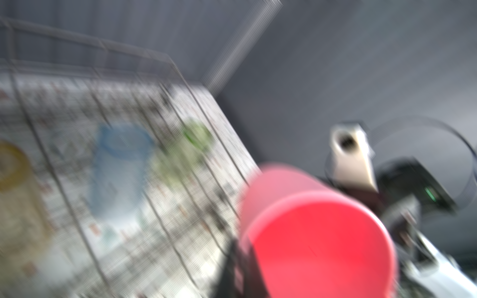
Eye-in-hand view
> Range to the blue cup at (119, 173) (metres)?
0.231
